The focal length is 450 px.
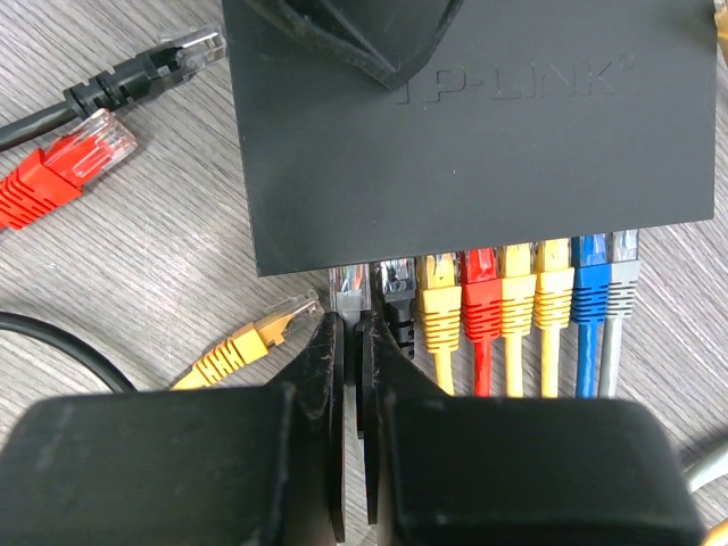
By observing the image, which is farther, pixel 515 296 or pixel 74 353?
pixel 515 296

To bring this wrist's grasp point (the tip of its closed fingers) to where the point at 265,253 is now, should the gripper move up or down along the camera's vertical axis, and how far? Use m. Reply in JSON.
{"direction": "up", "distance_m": 0.023}

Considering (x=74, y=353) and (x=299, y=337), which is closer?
(x=74, y=353)

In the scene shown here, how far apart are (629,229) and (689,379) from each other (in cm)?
9.3

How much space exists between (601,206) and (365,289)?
82mm

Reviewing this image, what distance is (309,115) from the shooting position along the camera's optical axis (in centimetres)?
12.2

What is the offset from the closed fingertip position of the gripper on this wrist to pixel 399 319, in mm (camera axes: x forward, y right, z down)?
(-5, 14, -3)

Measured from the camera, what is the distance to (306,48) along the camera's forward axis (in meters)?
0.12

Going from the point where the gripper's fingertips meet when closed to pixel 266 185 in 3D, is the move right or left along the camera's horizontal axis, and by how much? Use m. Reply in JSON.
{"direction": "left", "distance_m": 0.025}

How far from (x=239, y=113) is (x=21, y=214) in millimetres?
68

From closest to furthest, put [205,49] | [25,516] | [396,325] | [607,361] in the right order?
[25,516], [205,49], [396,325], [607,361]

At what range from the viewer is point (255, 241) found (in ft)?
0.41

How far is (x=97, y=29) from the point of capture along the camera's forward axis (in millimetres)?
128

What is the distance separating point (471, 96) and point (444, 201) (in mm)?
32

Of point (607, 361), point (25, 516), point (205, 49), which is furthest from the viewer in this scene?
point (607, 361)

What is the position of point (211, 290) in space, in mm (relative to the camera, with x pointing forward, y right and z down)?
(144, -50, 6)

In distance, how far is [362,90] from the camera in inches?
4.86

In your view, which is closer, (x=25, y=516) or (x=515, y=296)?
(x=25, y=516)

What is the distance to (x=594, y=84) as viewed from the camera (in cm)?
13.8

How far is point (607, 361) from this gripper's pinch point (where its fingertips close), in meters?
0.10

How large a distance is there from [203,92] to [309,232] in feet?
0.19

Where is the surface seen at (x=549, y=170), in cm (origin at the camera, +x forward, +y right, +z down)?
(13.8, 5.7, -3.2)

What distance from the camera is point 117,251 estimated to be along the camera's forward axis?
136 mm

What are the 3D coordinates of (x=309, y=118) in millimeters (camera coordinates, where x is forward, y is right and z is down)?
(122, -15, -42)

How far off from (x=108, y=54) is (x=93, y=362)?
90 mm

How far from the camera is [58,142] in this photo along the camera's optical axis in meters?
0.12

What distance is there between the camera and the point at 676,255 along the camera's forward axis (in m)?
0.18
